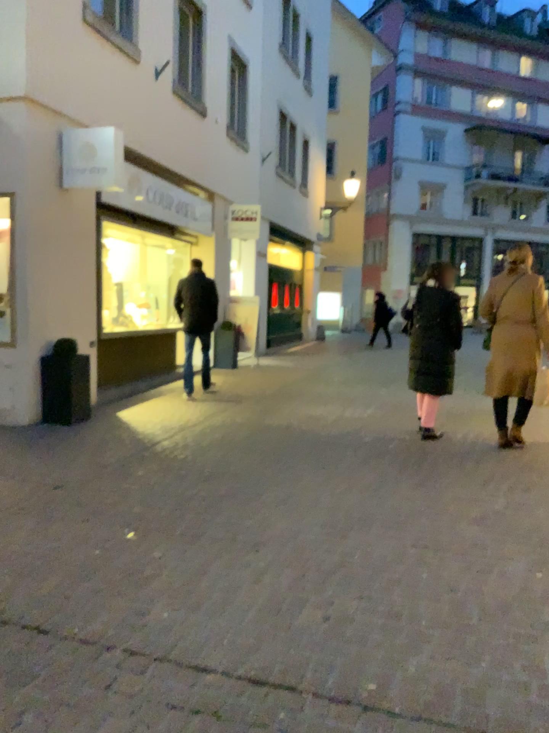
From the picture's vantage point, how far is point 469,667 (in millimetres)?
2068

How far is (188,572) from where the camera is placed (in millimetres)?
2883

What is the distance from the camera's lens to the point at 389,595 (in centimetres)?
259

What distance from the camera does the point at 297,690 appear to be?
1987 mm

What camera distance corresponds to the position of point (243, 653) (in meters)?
2.21

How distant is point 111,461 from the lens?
4.93 meters

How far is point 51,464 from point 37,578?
6.97 ft

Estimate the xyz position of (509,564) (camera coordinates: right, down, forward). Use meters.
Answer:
(1.10, 0.96, 2.85)

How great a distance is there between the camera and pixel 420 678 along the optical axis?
202cm

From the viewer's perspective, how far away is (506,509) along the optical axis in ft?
11.7

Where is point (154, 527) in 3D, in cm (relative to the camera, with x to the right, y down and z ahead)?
(-68, 96, 348)

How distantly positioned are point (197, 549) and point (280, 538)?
1.47 ft

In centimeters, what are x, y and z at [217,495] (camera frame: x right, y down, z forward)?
(-37, 90, 402)

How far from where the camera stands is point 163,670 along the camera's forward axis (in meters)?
2.13

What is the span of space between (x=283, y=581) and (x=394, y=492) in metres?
1.43

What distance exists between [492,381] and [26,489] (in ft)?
11.7
